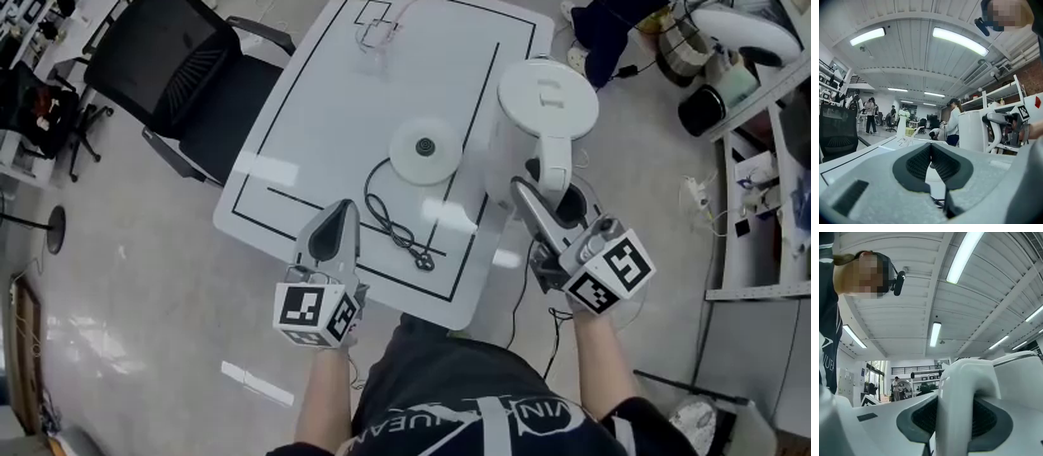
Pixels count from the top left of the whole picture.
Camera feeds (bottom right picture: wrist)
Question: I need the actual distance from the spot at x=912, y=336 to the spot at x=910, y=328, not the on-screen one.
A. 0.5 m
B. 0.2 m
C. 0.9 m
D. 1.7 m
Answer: A

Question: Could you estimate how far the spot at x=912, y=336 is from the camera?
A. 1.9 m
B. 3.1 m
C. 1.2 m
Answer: B

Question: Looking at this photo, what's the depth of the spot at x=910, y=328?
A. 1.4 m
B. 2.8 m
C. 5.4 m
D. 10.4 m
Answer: B

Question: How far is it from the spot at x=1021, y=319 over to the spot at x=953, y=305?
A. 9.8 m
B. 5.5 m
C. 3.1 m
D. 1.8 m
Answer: C

